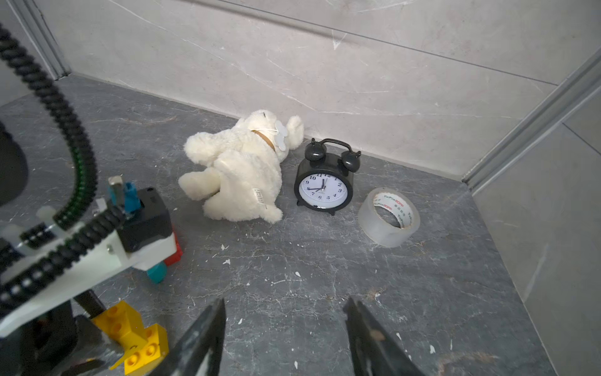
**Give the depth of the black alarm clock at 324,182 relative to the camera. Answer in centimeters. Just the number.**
34.9

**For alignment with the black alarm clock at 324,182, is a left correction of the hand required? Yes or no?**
No

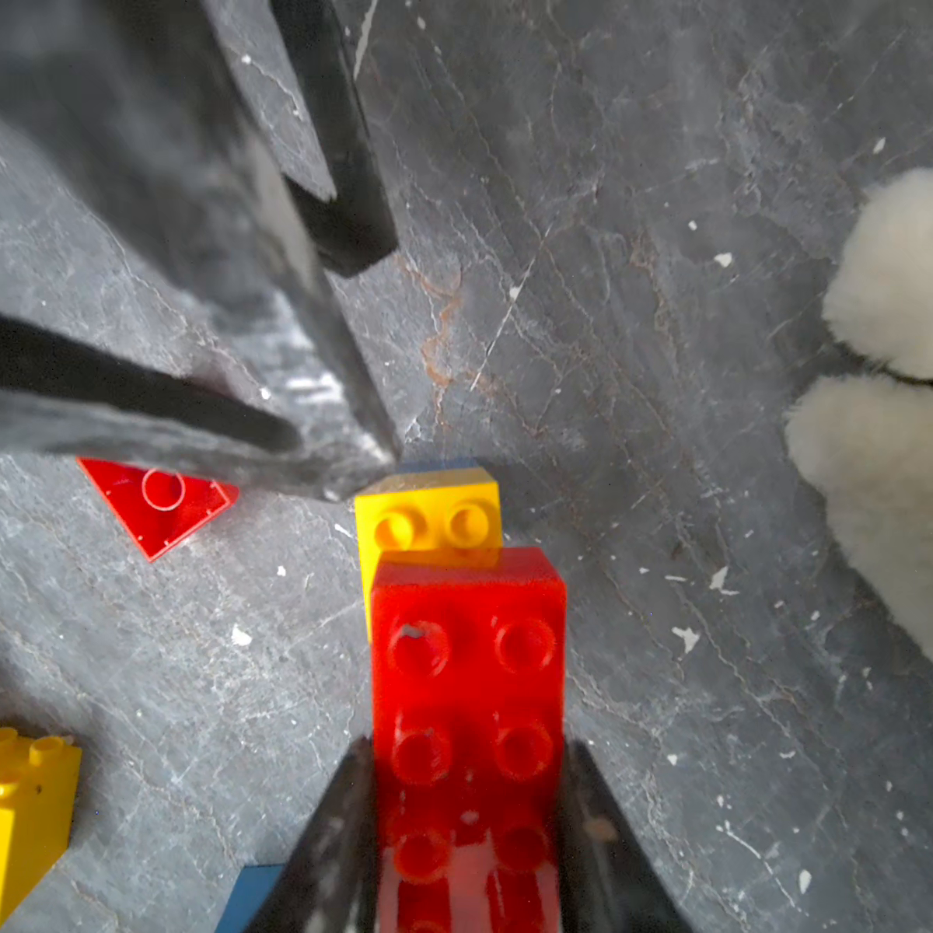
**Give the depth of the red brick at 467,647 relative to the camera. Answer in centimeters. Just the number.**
8.0

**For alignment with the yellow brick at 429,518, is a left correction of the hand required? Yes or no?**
Yes

